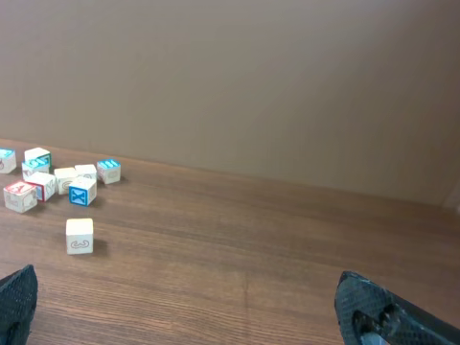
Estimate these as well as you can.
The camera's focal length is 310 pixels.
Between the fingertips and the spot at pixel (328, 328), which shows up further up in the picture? In the picture, the fingertips appear further up.
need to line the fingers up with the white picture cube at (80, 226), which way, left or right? Left, no doubt.
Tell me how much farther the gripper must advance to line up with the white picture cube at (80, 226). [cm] About 23.4 centimeters.
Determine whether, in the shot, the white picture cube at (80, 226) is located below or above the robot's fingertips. The white picture cube at (80, 226) appears above the robot's fingertips in the shot.
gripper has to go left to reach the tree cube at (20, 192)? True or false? true
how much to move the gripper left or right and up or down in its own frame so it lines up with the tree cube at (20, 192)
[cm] It's 22.8 centimeters left and 12.9 centimeters down in the gripper's frame.
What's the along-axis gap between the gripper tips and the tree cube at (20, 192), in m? Around 0.297 meters forward.
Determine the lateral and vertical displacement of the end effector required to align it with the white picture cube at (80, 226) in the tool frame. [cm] You'd move 12.8 centimeters left and 14.0 centimeters down.
